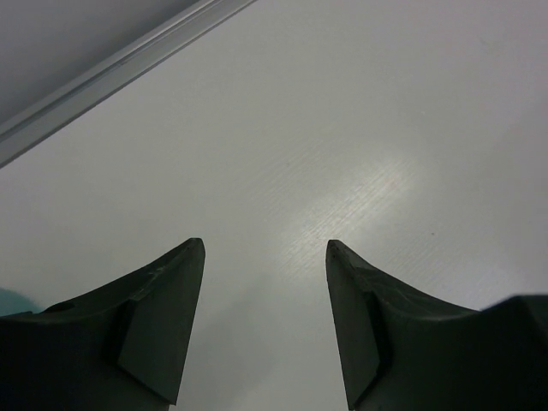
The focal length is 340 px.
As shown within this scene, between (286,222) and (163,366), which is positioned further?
(286,222)

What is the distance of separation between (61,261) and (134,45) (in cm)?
25.7

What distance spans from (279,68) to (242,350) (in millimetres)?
303

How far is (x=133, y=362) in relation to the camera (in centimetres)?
8.0

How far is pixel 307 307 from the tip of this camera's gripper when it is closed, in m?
0.20

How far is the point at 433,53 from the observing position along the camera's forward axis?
1.294 ft

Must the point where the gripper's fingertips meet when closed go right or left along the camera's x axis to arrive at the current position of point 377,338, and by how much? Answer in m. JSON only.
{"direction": "right", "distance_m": 0.029}

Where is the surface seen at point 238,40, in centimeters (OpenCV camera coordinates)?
(-4.4, -19.4, 38.2)

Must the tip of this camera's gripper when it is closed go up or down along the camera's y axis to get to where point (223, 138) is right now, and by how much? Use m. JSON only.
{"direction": "up", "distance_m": 0.093}

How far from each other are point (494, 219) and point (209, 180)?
308mm

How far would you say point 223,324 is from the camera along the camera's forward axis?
1.052 ft

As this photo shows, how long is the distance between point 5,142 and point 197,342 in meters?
0.30

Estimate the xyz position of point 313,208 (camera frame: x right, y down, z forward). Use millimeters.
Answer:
(39, -2, 348)

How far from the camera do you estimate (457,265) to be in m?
0.35

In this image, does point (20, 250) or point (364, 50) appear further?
point (364, 50)

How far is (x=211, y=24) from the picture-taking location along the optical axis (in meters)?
0.39

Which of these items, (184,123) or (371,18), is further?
(371,18)

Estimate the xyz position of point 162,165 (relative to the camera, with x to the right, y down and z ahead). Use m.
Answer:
(-0.119, -0.046, 0.347)

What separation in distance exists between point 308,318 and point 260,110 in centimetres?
22.5

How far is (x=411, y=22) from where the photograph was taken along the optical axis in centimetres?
40.1

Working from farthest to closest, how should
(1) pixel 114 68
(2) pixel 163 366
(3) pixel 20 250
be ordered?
1. (1) pixel 114 68
2. (3) pixel 20 250
3. (2) pixel 163 366

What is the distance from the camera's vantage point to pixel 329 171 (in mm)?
357

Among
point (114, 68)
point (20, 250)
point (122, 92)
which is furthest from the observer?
point (114, 68)

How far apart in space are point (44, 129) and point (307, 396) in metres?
0.39

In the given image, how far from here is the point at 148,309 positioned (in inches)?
3.54

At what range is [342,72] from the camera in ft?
1.25

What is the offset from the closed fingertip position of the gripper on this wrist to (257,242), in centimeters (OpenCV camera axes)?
(-1.3, 1.7, 18.8)
